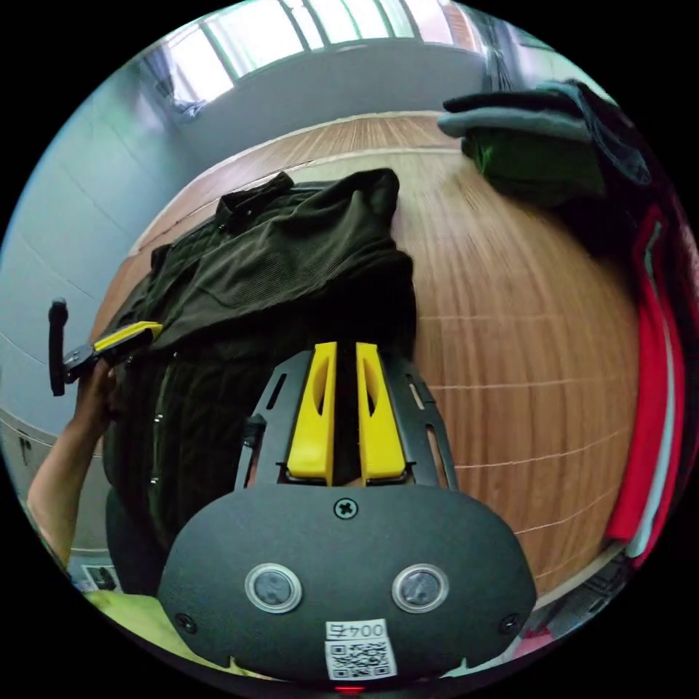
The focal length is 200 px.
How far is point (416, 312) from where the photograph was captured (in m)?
0.187

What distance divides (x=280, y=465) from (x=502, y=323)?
0.716 ft

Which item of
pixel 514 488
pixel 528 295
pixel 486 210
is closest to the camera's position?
pixel 514 488

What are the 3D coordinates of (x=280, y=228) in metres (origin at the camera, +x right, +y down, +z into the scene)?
(-0.104, -0.188, 0.250)

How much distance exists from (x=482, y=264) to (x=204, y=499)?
0.420 metres

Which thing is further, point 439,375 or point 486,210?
point 486,210

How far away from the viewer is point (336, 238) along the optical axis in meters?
0.217

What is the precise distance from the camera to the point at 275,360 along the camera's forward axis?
0.198 meters

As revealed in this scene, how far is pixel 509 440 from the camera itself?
136mm

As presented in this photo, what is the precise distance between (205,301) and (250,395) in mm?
177

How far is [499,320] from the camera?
6.73 inches

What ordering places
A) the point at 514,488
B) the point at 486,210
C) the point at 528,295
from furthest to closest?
the point at 486,210 > the point at 528,295 > the point at 514,488

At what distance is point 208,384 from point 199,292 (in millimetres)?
166

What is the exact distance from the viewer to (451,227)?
8.66 inches

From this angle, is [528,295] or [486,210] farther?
[486,210]

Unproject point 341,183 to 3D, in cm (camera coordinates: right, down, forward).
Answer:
(-1.6, -25.8, 23.7)

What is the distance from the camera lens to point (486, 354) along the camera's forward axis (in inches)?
6.51

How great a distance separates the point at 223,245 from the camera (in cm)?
28.3

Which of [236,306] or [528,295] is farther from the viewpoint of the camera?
[236,306]

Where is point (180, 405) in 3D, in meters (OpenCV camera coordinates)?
(-0.217, 0.060, 0.199)

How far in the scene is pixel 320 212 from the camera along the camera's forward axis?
24.1 centimetres

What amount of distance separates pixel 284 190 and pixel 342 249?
0.269m

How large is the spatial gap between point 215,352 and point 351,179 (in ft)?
1.005
